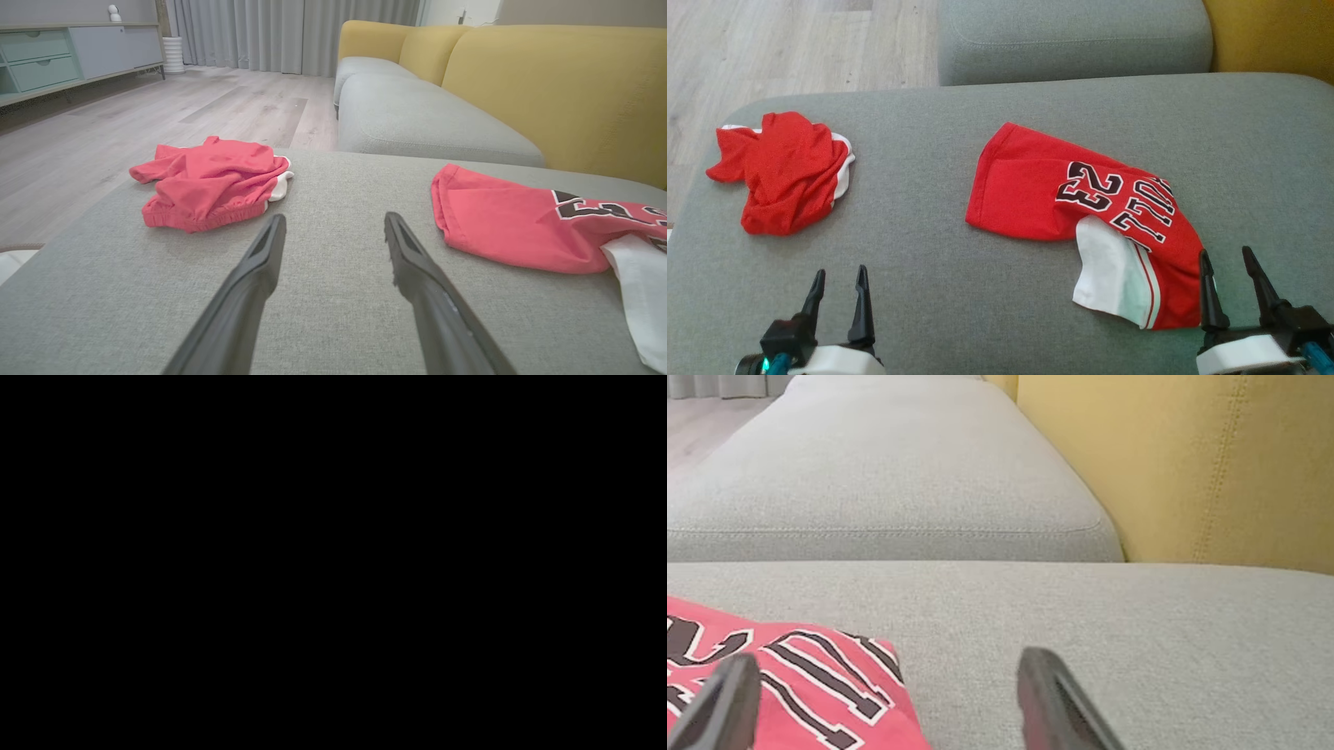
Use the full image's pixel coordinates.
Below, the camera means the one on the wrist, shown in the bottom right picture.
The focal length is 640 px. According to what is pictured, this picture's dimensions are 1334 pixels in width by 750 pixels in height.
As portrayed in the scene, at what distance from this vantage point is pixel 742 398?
11.901ft

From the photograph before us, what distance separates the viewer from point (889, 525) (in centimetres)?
68.7

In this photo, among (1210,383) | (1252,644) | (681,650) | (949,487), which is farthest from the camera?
(949,487)

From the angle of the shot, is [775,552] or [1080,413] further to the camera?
[1080,413]

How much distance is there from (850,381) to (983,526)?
0.911 meters

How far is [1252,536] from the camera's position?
26.11 inches

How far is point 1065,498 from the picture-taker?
77.9 cm

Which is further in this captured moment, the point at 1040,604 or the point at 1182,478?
the point at 1182,478

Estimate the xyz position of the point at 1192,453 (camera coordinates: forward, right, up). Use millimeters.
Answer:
(670, 180, 103)

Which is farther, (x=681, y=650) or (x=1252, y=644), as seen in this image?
(x=1252, y=644)

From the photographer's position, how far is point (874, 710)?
220 mm

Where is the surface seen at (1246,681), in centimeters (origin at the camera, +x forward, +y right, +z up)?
(36.0, 12.7, -6.4)

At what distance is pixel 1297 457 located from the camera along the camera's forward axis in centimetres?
63.2

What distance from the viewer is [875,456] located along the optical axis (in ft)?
2.749

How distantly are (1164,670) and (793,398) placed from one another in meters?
1.214

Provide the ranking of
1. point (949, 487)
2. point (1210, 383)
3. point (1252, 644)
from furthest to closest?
point (949, 487), point (1210, 383), point (1252, 644)

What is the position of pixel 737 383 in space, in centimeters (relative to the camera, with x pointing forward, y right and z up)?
(362.6, -152.5, 105.5)

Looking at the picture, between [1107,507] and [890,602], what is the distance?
19.97 inches

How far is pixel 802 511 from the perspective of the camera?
689 millimetres

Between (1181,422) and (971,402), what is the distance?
2.166 ft

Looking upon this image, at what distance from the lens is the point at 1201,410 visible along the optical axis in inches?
25.76

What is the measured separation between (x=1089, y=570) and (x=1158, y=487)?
0.251 meters

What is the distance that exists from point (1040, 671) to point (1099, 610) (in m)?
0.326
